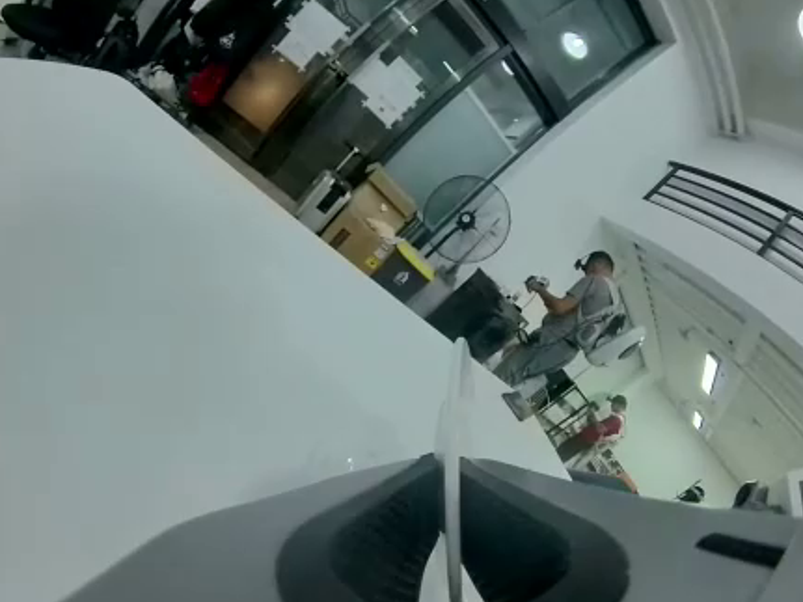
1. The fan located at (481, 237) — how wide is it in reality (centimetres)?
It measures about 83.4 centimetres.
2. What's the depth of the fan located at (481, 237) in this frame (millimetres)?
2761 millimetres, roughly.
